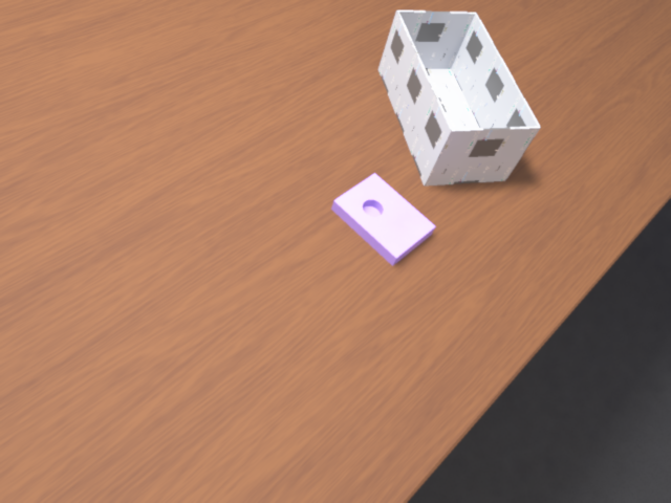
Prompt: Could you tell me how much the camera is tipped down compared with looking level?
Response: 55 deg

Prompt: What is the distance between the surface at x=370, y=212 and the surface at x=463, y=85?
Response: 20.0 cm

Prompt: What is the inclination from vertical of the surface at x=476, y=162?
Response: 0 deg

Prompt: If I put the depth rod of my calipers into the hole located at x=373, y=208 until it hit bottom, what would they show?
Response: 0.9 cm

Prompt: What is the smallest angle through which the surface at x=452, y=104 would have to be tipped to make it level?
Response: 0 deg

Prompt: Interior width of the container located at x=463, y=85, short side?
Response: 7.9 cm

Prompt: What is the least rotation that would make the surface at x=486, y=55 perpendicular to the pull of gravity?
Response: 90 deg

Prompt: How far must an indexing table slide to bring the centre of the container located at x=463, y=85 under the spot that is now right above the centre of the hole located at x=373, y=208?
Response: 14.4 cm

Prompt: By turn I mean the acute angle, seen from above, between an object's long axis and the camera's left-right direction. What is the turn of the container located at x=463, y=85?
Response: 77 deg

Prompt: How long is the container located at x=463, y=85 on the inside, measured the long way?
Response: 14.9 cm

